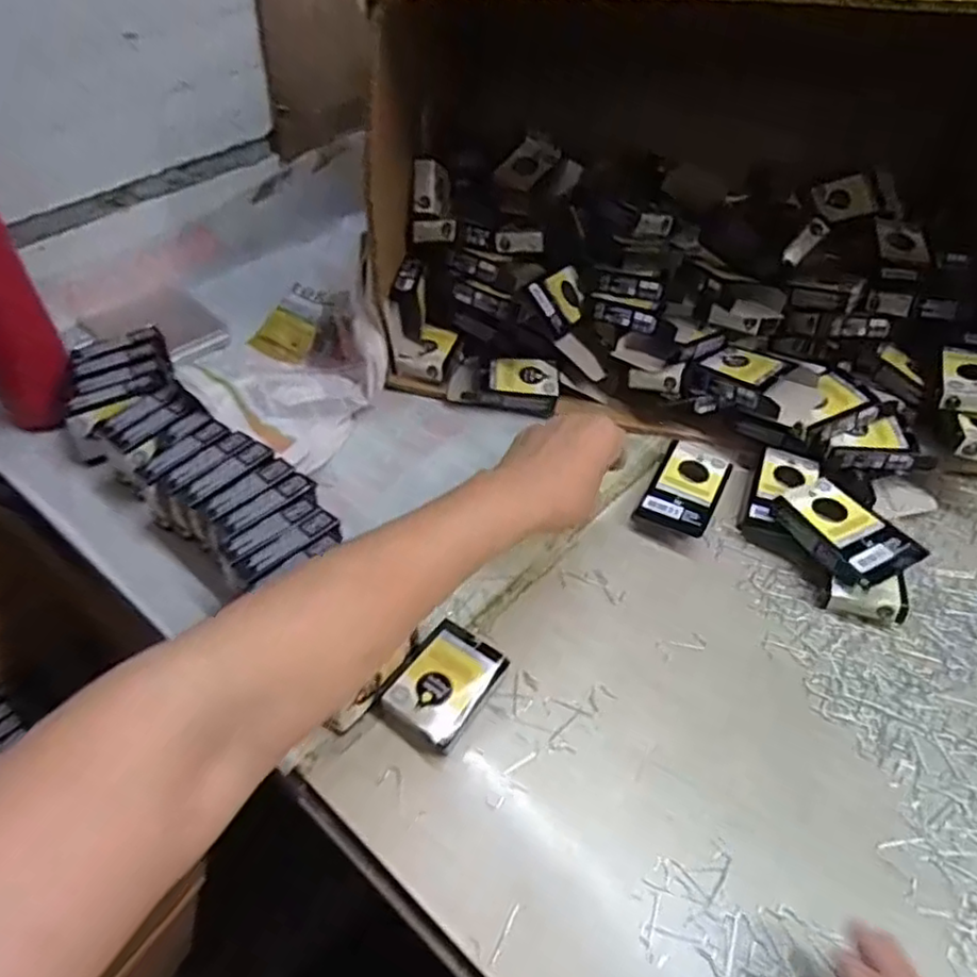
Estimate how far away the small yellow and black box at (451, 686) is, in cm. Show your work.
Endpoints: (476, 636), (408, 730)
Physical size ≈ 7.4 cm
Size in the image = √((476 − 408)² + (730 − 636)²) = 116 px
Focal length ≈ 710 px
Depth = focal length × physical size / size in the image = 710 × 7.4 / 116 = 45.3 cm
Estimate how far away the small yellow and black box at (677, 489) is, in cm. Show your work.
Endpoints: (707, 444), (665, 528)
Physical size ≈ 7.7 cm
Size in the image = √((707 − 665)² + (528 − 444)²) = 94 px
Depth = focal length × physical size / size in the image = 710 × 7.7 / 94 = 58.2 cm
